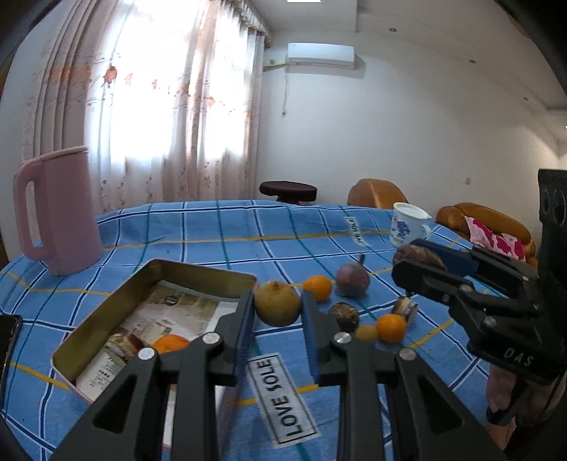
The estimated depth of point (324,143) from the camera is 231.3 centimeters.
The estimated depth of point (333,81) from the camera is 198.7 centimeters.
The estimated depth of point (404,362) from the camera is 5.9 centimeters.
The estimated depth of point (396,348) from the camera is 19.9 centimeters.
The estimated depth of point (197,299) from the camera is 25.6 centimeters.
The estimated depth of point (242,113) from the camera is 194.7 centimeters.
